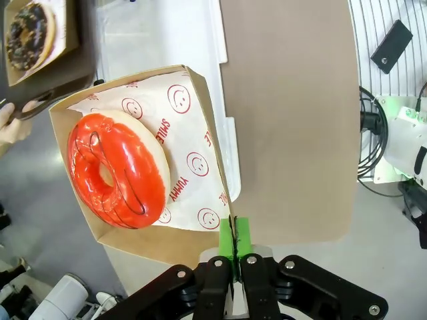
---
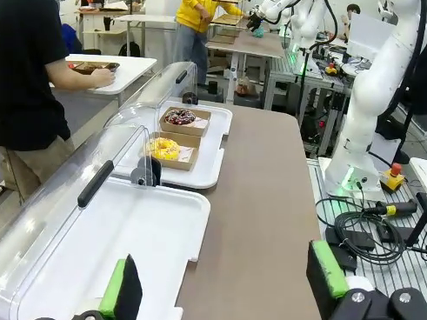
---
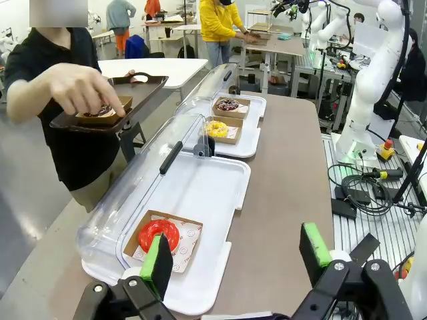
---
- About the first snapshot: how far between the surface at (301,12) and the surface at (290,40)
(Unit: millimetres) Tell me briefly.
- Roughly 62 mm in a straight line.
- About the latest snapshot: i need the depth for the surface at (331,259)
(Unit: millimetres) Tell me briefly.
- Somewhere near 91 mm.
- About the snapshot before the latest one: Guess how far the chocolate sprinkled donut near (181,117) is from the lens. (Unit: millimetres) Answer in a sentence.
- Its depth is about 942 mm.
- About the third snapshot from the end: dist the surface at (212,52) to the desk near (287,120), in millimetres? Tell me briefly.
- Around 188 mm, point to point.
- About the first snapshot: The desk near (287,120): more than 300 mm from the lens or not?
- yes
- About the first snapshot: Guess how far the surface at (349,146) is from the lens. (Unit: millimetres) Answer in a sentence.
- That's 430 mm.
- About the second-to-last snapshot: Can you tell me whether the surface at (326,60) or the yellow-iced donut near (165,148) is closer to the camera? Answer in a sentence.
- That's the yellow-iced donut near (165,148).
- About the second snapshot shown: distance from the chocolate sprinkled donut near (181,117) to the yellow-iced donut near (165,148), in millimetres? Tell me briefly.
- Estimated: 184 mm.
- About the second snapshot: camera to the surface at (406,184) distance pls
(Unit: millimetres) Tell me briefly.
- Approximately 1073 mm.
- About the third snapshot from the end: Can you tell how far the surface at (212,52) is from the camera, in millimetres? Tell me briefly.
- 394 mm.
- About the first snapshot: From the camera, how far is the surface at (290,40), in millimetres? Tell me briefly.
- About 391 mm from the camera.
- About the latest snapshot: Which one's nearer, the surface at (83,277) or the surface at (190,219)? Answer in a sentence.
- The nearer one is the surface at (83,277).
